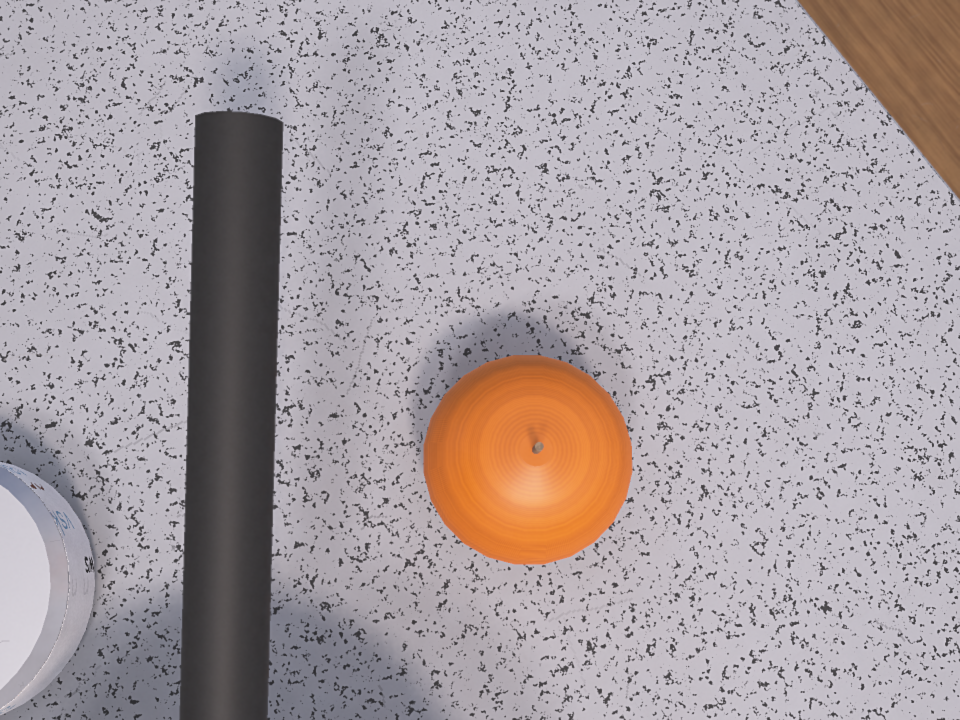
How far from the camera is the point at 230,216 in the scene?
261 millimetres

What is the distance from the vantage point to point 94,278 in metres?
0.38

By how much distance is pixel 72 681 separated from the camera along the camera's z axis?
0.35 metres

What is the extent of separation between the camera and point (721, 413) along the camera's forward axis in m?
0.38

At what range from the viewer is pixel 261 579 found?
26.7 cm

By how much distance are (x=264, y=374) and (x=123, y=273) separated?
139 mm

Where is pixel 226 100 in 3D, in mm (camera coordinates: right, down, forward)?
(-92, -94, 393)

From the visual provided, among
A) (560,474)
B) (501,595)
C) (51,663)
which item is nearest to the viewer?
(560,474)

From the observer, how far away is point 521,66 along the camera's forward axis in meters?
0.40

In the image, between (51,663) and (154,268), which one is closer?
(51,663)

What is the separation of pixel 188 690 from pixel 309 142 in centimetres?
20.4

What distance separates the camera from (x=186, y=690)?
26.4cm

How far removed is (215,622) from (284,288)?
14.9 cm

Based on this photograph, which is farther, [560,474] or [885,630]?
[885,630]

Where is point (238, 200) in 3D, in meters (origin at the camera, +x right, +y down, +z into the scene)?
(-0.058, -0.038, 0.261)

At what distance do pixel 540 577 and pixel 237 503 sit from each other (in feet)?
0.45

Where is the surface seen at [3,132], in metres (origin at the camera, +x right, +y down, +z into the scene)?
(-0.171, -0.081, 0.387)

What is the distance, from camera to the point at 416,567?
36.6cm

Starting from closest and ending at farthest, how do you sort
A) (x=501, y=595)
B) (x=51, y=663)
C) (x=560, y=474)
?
1. (x=560, y=474)
2. (x=51, y=663)
3. (x=501, y=595)

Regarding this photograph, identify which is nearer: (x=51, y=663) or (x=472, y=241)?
(x=51, y=663)

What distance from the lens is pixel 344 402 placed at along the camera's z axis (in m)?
0.38

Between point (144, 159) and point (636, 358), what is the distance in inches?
7.46

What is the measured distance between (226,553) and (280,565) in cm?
10.6
